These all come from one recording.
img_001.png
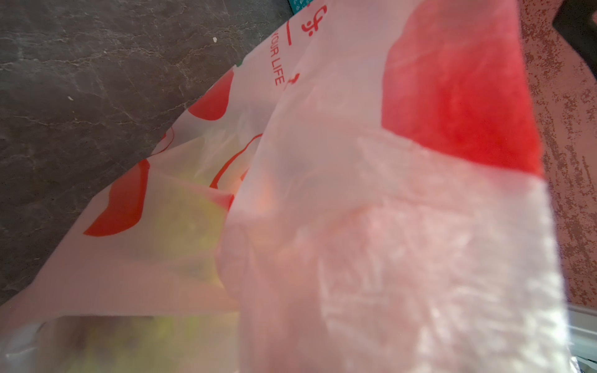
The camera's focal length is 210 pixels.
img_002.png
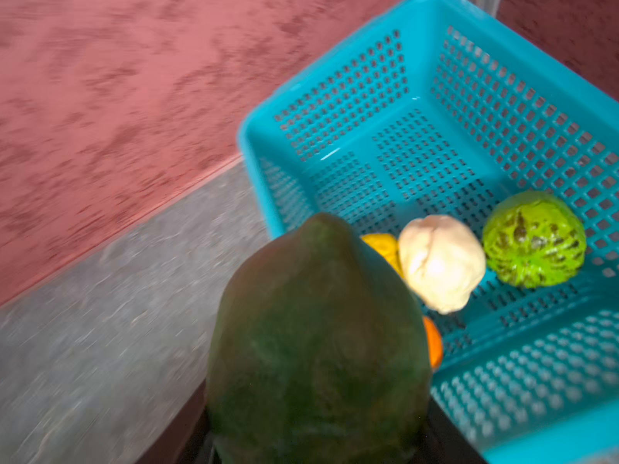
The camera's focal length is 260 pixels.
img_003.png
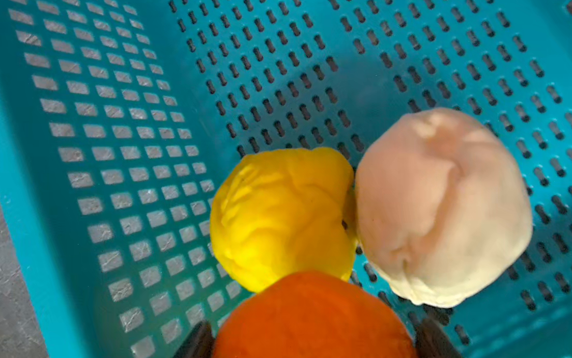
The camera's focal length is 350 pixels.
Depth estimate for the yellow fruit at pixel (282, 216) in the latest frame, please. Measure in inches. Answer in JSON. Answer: {"value_in": 5.5}
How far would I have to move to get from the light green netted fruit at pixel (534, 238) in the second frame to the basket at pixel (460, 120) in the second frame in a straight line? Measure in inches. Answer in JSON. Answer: {"value_in": 6.6}
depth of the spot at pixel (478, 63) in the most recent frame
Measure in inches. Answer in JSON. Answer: {"value_in": 7.0}
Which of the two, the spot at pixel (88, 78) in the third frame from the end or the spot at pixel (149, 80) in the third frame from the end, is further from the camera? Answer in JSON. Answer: {"value": "spot at pixel (149, 80) in the third frame from the end"}
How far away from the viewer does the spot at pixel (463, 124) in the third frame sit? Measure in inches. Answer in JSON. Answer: {"value_in": 5.1}
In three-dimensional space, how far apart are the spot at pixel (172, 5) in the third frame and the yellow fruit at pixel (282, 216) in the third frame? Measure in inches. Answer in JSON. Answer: {"value_in": 6.6}
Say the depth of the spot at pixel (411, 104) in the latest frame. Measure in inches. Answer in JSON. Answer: {"value_in": 7.5}
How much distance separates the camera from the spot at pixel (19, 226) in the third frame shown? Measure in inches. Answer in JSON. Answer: {"value_in": 4.9}
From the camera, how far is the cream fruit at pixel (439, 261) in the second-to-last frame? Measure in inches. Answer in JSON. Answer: {"value_in": 8.7}
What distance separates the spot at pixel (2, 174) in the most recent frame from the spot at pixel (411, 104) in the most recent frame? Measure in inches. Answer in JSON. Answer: {"value_in": 7.2}
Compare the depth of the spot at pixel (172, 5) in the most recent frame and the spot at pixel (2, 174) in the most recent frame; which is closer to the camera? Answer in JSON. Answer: {"value": "spot at pixel (2, 174) in the most recent frame"}
